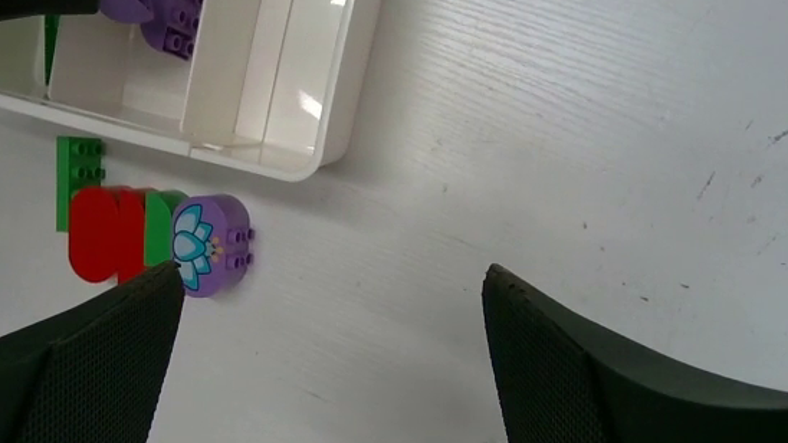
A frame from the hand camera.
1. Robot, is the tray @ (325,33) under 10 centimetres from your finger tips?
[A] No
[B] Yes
[A] No
